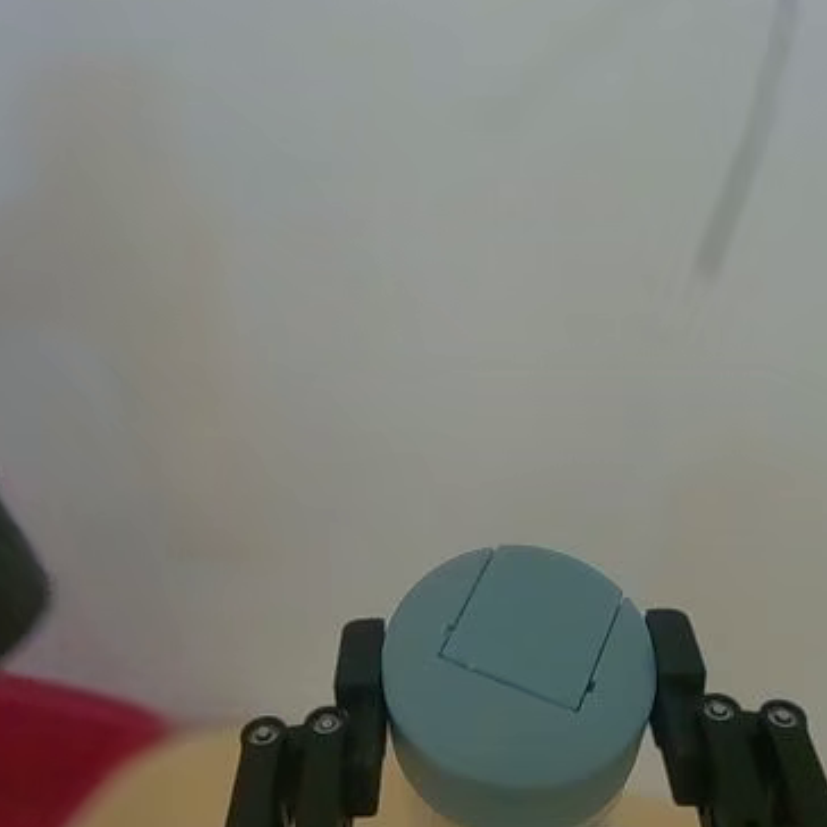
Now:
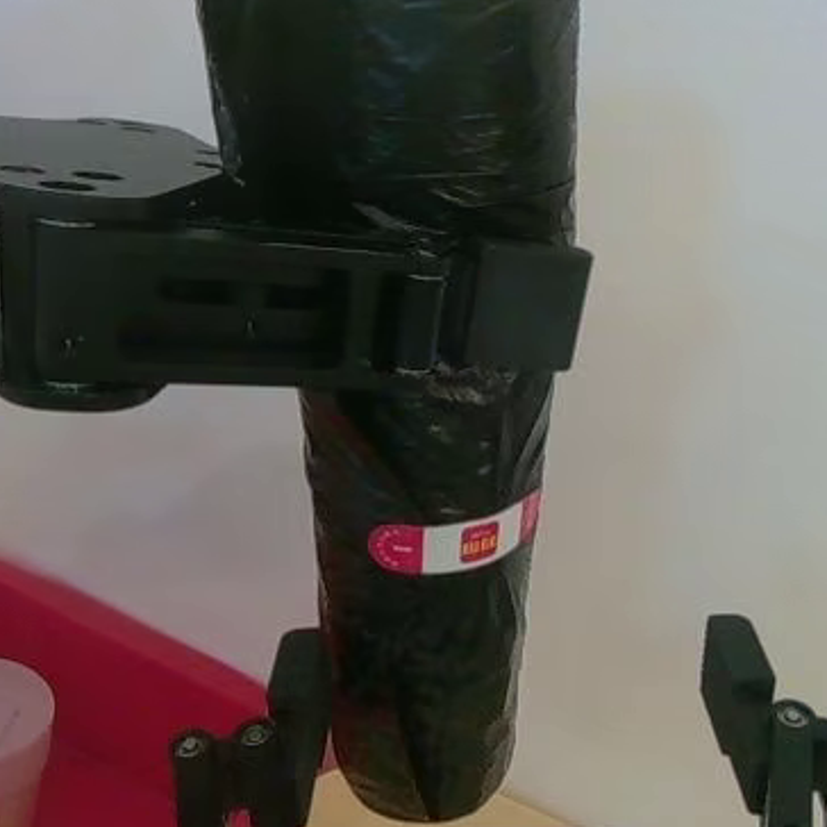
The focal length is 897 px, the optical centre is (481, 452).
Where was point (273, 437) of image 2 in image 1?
[35, 488]
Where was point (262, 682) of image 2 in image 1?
[105, 692]
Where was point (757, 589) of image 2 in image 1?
[437, 506]
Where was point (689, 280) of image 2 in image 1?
[284, 273]
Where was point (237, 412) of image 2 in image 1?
[0, 476]
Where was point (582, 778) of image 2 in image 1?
hidden
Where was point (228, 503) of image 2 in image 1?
hidden
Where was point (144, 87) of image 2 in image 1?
out of view
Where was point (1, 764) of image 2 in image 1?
out of view
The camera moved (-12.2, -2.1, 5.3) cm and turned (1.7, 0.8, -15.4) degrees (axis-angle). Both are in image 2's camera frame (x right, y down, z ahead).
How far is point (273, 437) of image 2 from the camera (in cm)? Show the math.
Same point in image 1: (35, 488)
Lens distortion: small
Without the rotation = (35, 488) rotated by (-1.7, -0.8, 15.4) degrees = (23, 392)
Disparity in x = 23 − 273 = -250 px
Pixels from centre = 23 − 481 = -458 px
Depth = (focal length × move right − pixels from centre × move ahead) ÷ disparity = (897 × (-12.2) − (-458) × 5.3) ÷ (-250) = (-10943.4 − (-2427.4)) ÷ (-250) = -8516 ÷ (-250) = 34.1 cm
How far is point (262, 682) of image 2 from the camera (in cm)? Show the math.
Same point in image 1: (105, 692)
Lens distortion: small
Without the rotation = (105, 692) rotated by (-1.7, -0.8, 15.4) degrees = (33, 610)
Disparity in x = 33 − 262 = -229 px
Pixels from centre = 33 − 481 = -448 px
Depth = (focal length × move right − pixels from centre × move ahead) ÷ disparity = (897 × (-12.2) − (-448) × 5.3) ÷ (-229) = (-10943.4 − (-2374.4)) ÷ (-229) = -8569 ÷ (-229) = 37.4 cm
